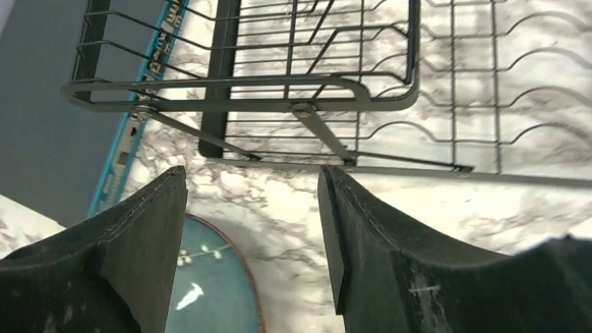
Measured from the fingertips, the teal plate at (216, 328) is thirty-one centimetres away.
